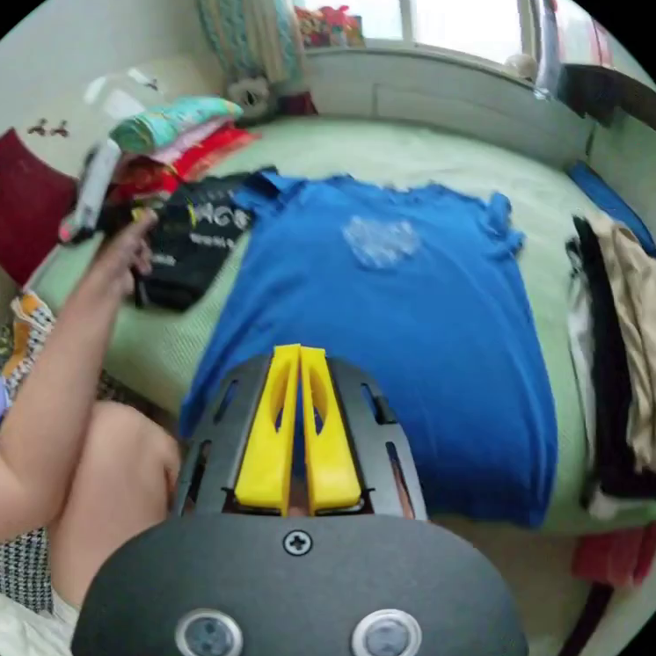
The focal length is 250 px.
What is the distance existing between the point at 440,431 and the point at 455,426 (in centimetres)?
1.9

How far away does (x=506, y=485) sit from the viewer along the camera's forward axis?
0.673 feet

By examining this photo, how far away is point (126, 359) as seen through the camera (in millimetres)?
370

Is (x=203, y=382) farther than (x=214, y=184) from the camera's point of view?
No

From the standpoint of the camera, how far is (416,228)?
0.451 m

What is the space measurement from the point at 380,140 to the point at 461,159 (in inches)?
13.64

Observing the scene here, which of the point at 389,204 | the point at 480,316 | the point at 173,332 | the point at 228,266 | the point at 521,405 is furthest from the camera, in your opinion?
the point at 389,204

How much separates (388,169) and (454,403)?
0.681 m

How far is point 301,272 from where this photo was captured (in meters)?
0.398

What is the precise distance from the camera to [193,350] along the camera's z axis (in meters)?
0.352

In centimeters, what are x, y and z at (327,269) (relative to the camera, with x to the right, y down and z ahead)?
(0.0, -9.5, 39.7)

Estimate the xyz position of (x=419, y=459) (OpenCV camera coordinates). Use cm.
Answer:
(10.3, 13.9, 23.3)

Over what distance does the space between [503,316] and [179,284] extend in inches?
21.24

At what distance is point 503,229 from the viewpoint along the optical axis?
0.423 meters

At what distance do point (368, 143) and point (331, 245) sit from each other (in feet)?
2.461

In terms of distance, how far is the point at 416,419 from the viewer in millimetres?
255

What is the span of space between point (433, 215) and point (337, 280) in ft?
0.942

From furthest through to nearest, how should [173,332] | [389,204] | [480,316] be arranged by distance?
1. [389,204]
2. [173,332]
3. [480,316]

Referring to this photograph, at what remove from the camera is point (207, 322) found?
1.235 ft

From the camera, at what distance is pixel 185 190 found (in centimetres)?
55.9

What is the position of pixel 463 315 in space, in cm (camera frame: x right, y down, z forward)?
(19.4, -2.2, 32.4)

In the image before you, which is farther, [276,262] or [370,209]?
[370,209]
